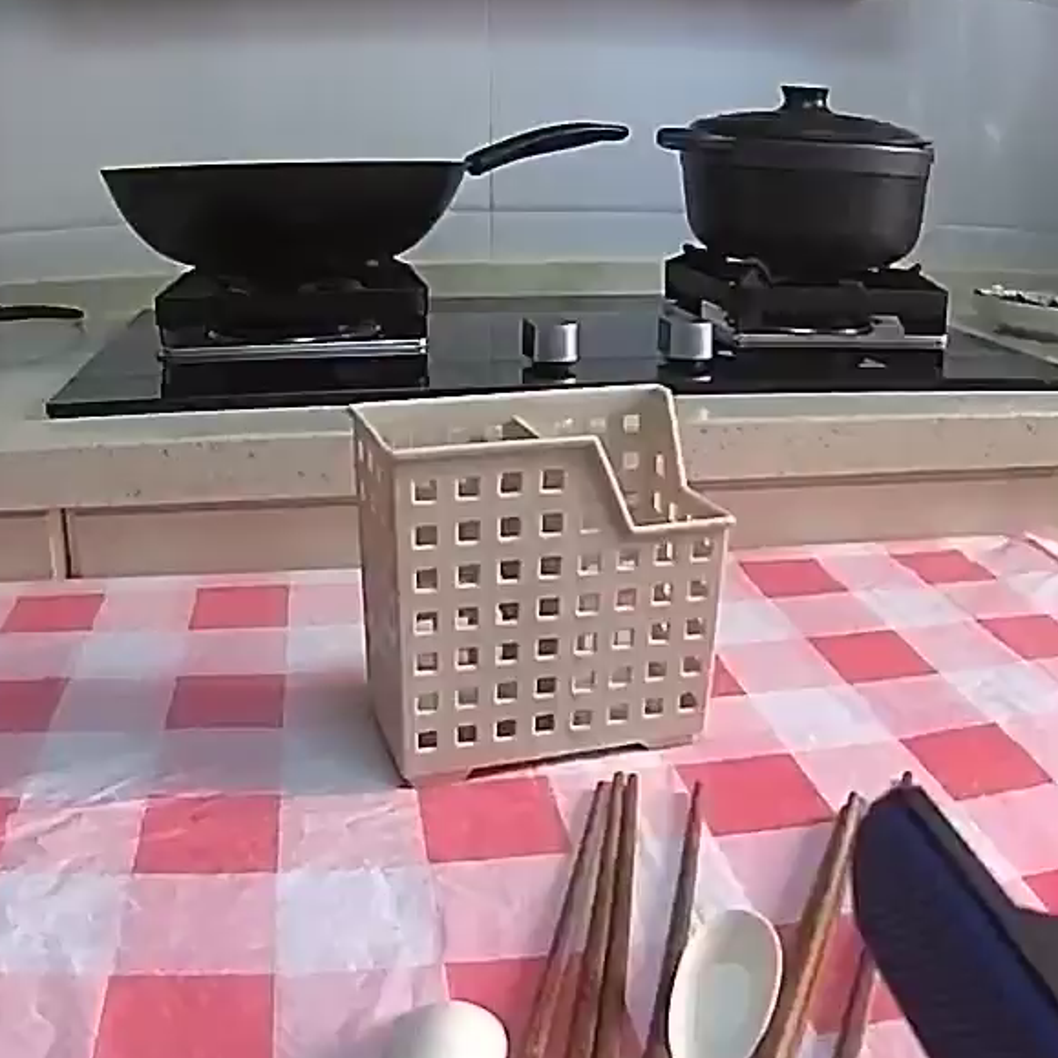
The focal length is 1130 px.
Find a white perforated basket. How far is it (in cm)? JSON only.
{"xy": [539, 545], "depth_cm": 44.3}
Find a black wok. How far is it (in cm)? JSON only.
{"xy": [276, 223], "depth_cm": 84.8}
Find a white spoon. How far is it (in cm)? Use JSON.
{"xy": [722, 998], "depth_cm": 31.9}
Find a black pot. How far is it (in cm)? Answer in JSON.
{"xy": [804, 190], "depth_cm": 86.9}
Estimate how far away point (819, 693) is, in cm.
53.0
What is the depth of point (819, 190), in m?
0.865
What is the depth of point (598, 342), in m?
0.923
